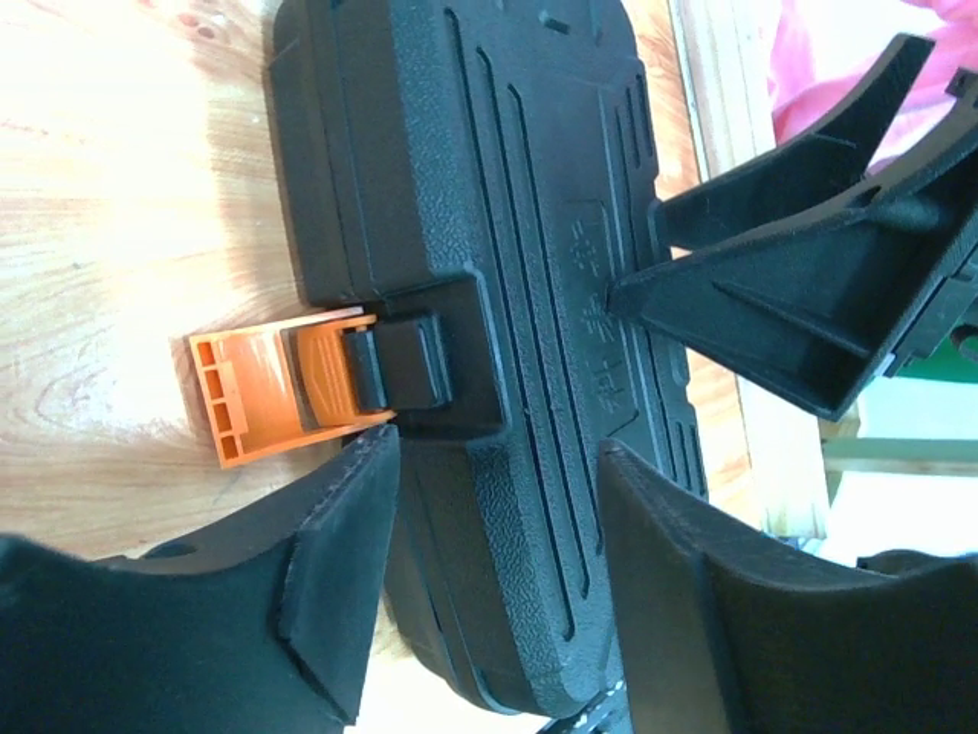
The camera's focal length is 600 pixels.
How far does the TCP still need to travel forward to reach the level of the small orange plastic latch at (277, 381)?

Estimated 2.0 cm.

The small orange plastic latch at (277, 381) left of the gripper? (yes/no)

Yes

